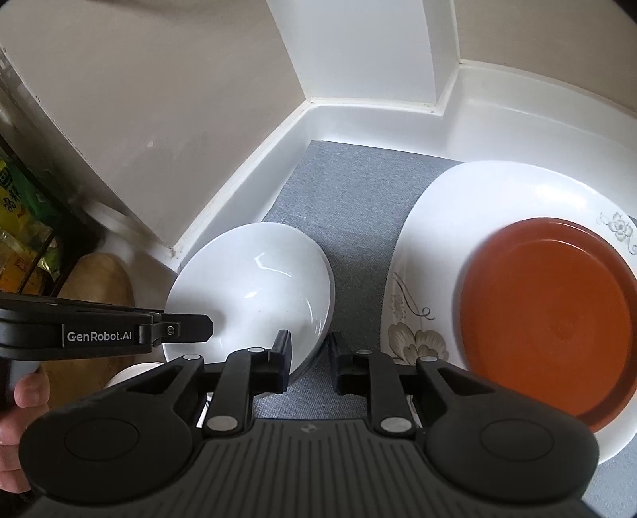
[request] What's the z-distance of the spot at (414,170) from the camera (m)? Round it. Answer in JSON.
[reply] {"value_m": 0.24}
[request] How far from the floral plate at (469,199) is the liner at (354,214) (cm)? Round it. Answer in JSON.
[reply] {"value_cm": 9}
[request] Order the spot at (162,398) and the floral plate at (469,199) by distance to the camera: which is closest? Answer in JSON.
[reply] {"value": "spot at (162,398)"}
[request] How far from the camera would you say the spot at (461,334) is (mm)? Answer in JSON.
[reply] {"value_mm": 153}
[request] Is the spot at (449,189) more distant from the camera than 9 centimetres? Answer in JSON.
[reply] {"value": true}
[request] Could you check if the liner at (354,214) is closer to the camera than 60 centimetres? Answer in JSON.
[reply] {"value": true}
